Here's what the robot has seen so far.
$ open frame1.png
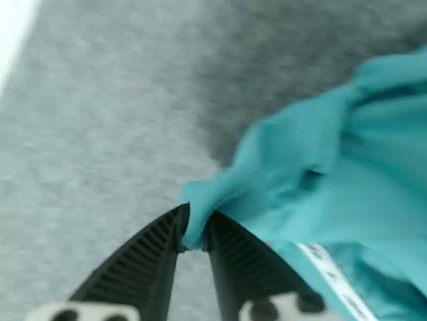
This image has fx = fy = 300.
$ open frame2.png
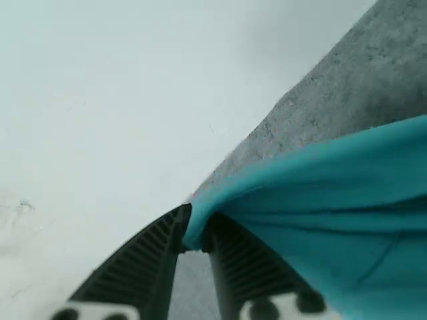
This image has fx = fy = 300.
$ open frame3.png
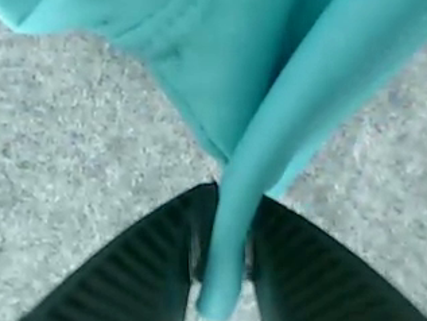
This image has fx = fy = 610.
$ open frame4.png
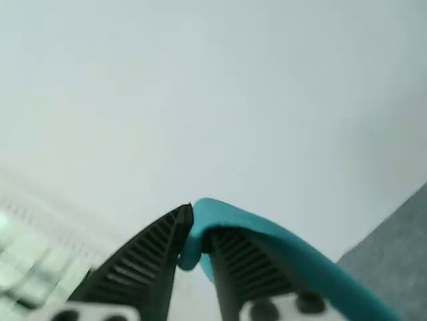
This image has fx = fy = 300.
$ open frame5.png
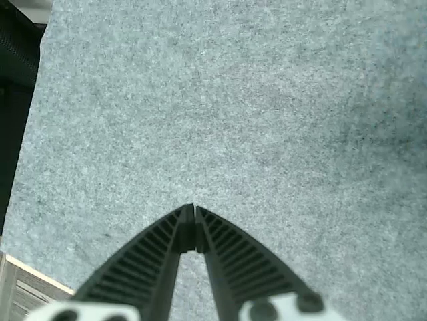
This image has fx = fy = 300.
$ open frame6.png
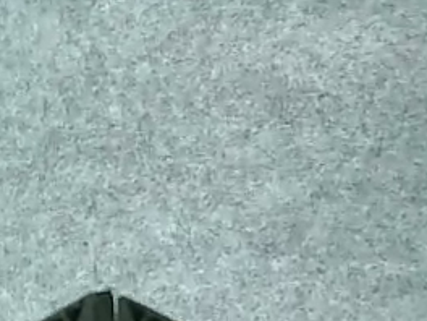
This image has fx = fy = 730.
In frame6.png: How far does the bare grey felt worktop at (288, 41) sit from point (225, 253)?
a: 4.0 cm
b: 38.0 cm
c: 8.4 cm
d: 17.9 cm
c
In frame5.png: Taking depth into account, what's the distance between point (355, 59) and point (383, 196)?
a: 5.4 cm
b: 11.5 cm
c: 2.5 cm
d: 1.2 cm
b
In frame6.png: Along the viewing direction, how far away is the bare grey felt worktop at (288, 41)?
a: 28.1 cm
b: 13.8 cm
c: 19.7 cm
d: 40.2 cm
a
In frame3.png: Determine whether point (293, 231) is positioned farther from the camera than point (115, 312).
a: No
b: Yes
b
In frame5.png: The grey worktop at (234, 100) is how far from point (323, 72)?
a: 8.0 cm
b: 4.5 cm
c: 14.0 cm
a
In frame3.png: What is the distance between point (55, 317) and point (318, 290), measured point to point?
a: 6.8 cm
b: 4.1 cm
b
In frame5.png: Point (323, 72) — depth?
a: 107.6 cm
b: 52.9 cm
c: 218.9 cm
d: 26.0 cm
d
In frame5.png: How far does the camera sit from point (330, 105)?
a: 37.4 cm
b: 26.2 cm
b
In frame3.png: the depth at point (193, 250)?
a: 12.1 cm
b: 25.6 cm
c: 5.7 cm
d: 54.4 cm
a
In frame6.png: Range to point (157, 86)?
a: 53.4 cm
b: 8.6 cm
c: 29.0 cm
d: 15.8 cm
c
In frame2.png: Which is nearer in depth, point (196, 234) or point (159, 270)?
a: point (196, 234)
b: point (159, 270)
b
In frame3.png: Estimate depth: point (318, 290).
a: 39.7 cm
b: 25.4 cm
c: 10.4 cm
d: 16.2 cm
c
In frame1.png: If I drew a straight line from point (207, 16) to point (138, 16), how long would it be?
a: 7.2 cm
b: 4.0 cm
b
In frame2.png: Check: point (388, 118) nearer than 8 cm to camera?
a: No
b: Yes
a
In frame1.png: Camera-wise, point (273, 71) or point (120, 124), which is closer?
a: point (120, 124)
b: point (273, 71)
b
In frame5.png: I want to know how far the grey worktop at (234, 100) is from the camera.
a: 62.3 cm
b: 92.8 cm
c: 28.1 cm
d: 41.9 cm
c
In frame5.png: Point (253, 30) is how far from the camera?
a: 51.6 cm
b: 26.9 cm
b
